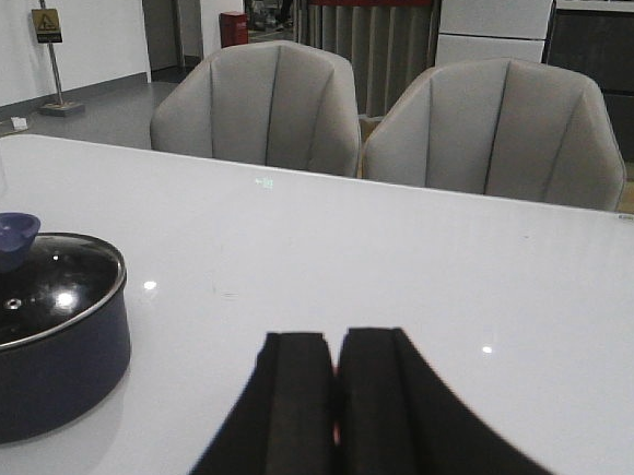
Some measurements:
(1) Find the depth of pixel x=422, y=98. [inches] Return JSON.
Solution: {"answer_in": 43.1}
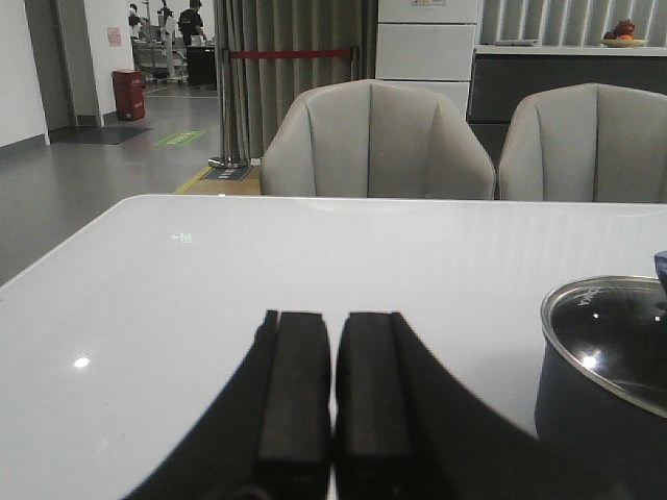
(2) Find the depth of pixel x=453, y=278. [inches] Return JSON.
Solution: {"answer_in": 23.2}
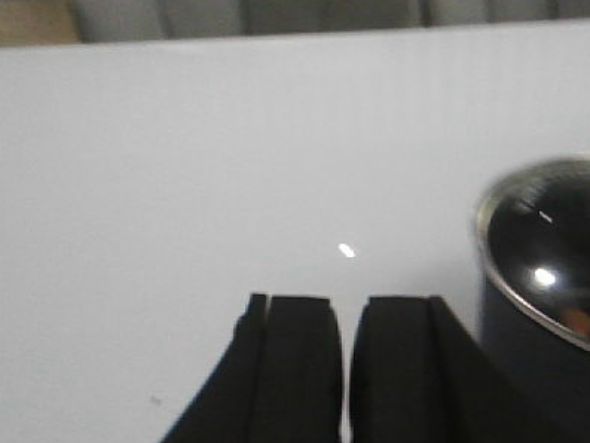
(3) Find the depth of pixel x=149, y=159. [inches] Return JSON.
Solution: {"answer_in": 24.4}
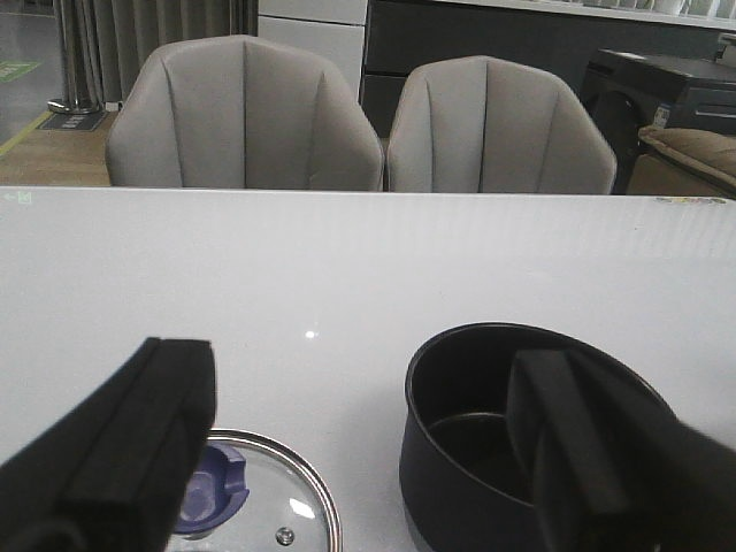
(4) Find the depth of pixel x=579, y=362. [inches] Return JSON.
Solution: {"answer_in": 3.9}
